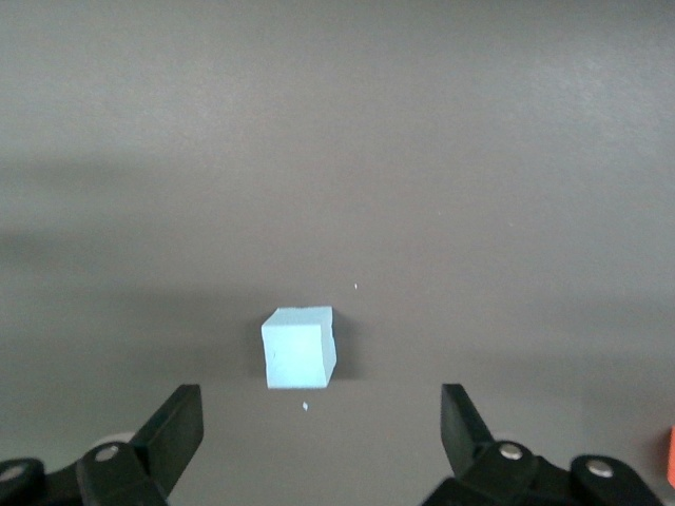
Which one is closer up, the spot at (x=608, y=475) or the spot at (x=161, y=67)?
spot at (x=608, y=475)
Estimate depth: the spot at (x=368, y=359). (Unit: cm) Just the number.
43.7
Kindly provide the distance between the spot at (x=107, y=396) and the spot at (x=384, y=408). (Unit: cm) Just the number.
32.6
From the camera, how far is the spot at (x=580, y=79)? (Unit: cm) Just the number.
37.0
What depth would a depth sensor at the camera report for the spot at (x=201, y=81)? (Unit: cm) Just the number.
40.6
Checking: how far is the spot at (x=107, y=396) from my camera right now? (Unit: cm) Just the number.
47.9
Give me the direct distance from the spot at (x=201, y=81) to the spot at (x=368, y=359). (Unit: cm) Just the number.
33.4
